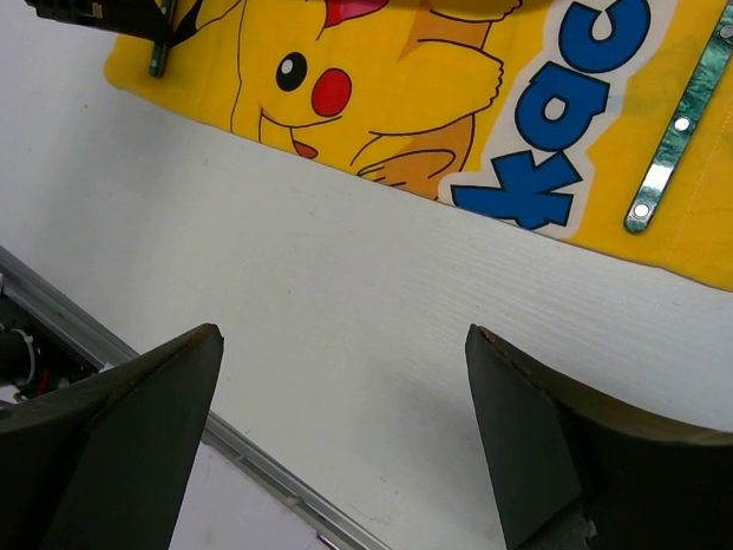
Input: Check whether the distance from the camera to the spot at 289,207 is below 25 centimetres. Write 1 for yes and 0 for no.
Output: 0
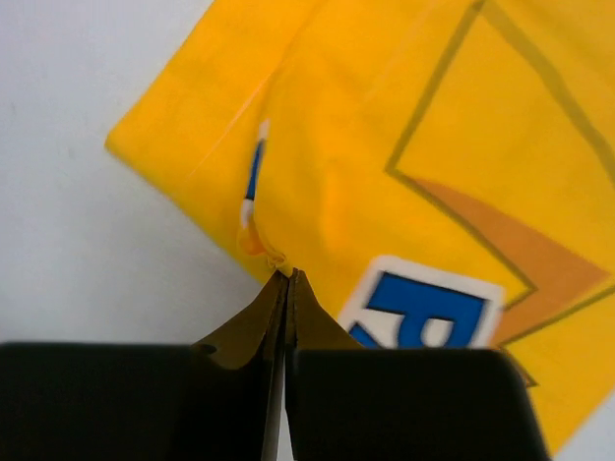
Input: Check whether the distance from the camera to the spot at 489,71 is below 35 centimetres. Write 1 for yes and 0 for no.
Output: 1
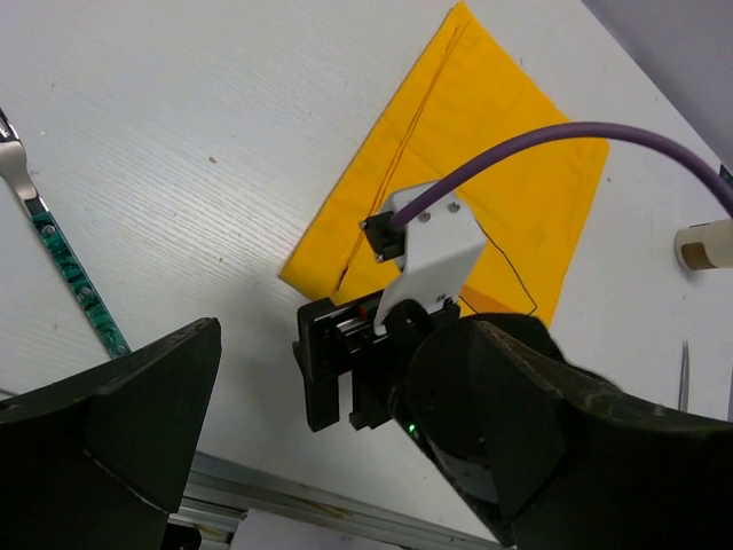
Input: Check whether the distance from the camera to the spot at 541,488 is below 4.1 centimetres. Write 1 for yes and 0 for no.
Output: 0
